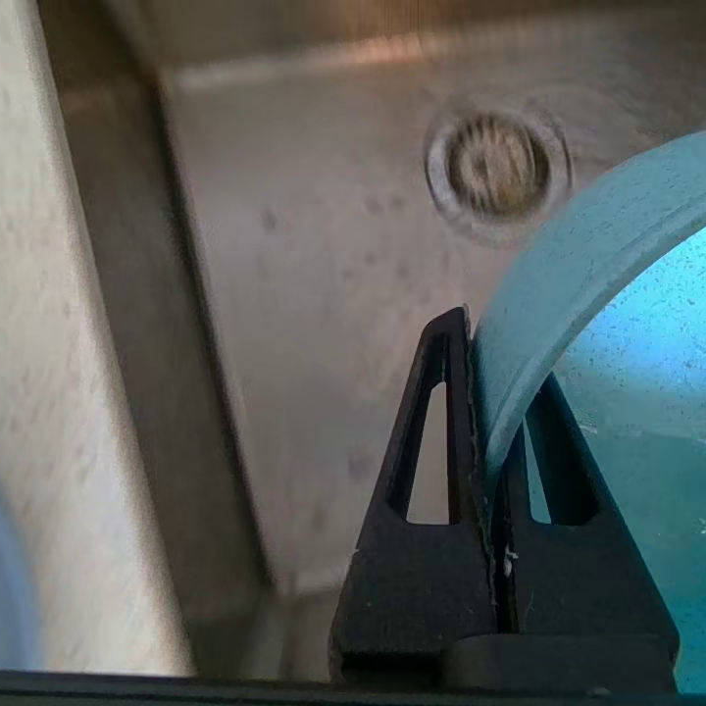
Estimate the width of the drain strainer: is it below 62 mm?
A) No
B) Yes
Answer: A) No
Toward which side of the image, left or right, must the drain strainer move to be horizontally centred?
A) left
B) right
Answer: A) left
